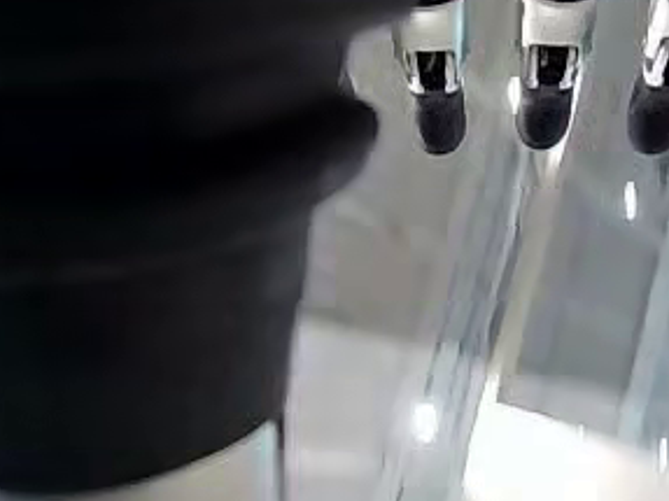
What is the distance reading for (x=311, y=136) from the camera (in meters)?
0.063

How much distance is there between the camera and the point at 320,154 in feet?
0.210

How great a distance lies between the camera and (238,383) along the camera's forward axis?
0.227 feet

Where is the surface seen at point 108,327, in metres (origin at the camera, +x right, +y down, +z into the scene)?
(-0.018, 0.006, 0.061)

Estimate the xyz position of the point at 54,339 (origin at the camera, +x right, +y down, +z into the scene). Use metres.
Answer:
(-0.023, 0.007, 0.061)

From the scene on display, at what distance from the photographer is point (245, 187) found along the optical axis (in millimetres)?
60

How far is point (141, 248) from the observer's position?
0.190 ft

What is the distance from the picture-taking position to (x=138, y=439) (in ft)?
0.217

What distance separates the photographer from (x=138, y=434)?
2.60 inches

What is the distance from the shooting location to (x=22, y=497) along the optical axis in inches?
2.72

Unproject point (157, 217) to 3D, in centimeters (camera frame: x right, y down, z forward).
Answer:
(-1.4, -0.2, 5.7)

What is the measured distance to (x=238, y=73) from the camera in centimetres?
5.8

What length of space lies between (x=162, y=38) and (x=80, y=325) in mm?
24
